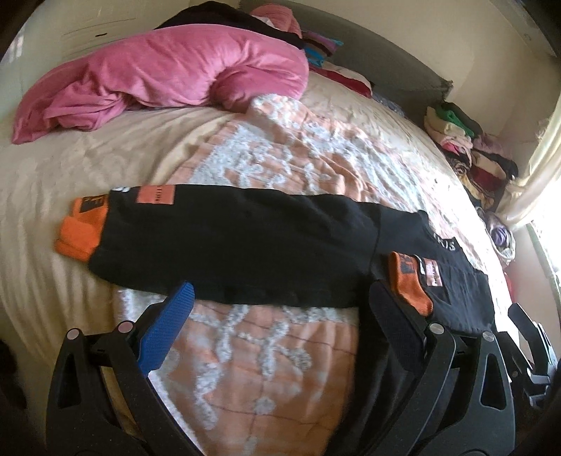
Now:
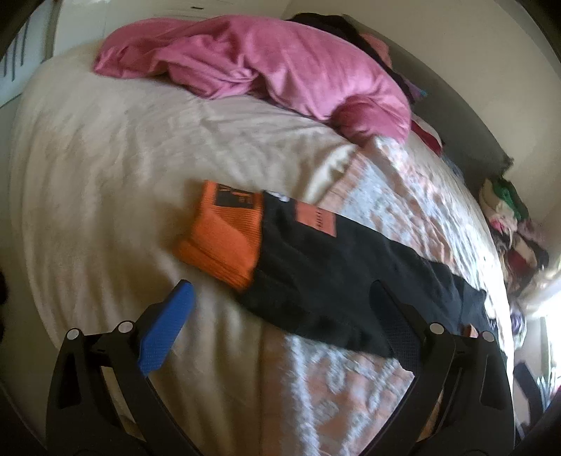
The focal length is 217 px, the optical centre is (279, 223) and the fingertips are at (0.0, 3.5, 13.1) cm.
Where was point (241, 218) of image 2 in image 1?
[94, 215]
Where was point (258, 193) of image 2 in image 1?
[107, 193]
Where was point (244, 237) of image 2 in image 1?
[92, 227]
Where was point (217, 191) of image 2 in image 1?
[82, 203]
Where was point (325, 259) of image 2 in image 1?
[159, 225]
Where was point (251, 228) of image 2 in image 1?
[99, 219]
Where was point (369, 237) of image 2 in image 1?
[213, 193]
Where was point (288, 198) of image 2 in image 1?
[129, 188]
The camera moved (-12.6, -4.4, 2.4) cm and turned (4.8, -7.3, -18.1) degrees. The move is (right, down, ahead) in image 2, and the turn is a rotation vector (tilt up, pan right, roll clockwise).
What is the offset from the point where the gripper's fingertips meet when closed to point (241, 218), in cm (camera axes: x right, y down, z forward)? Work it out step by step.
Same point in image 1: (94, 215)
Lens distortion: too large to triangulate
Depth ≈ 15.4 cm
Right of the camera = (x - centre x) * depth / focal length = (241 - 279) * 15.4 / 217 = -2.7 cm
Down from the camera = (y - centre y) * depth / focal length = (218 - 223) * 15.4 / 217 = -0.4 cm
Offset = (right, down, depth) - fingertips = (-2.7, -0.4, 15.4) - (0.0, 3.5, 13.1) = (-2.7, -3.9, 2.3) cm
Is that point where the fingertips would close? no
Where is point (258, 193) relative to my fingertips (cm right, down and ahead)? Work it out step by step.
Same point in image 1: (107, 193)
Lens distortion: too large to triangulate
Depth ≈ 17.7 cm
Right of the camera = (x - centre x) * depth / focal length = (258 - 279) * 17.7 / 217 = -1.7 cm
Down from the camera = (y - centre y) * depth / focal length = (193 - 223) * 17.7 / 217 = -2.4 cm
Offset = (right, down, depth) - fingertips = (-1.7, -2.4, 17.7) - (0.0, 3.5, 13.1) = (-1.7, -5.9, 4.6) cm
Is that point where the fingertips would close? no
